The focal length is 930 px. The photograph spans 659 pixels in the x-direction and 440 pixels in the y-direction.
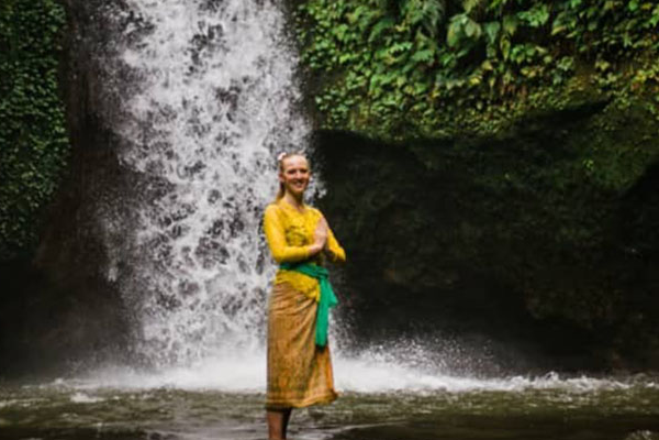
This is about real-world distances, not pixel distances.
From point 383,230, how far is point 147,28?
13.6ft

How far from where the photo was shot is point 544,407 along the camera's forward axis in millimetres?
7576

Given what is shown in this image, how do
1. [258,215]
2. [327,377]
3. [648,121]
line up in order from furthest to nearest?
1. [258,215]
2. [648,121]
3. [327,377]

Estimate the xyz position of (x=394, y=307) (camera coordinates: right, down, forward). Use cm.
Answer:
(82, 109, 1190)

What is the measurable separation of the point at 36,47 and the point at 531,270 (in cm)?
656

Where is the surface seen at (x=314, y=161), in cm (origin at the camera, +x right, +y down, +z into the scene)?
(-19, -76, 1191)

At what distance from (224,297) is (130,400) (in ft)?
10.9

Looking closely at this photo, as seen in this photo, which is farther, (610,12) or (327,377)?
(610,12)

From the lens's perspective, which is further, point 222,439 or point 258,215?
point 258,215

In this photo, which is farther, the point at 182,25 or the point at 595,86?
the point at 182,25

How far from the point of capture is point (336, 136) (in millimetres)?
11644

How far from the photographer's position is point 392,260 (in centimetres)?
1165

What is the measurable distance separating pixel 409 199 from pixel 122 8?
461 centimetres

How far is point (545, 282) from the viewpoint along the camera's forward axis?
35.7 feet

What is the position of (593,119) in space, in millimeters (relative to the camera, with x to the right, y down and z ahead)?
(2817, -1080, 10040)

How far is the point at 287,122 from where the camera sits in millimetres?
11981

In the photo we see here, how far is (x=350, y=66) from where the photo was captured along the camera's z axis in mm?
11561

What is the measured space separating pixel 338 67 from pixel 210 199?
2.32m

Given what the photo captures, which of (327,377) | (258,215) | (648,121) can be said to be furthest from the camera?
(258,215)

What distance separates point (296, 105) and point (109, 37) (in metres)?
2.64

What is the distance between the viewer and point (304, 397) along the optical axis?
228 inches

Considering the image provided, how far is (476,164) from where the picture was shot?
10747 mm

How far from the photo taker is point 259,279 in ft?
37.8
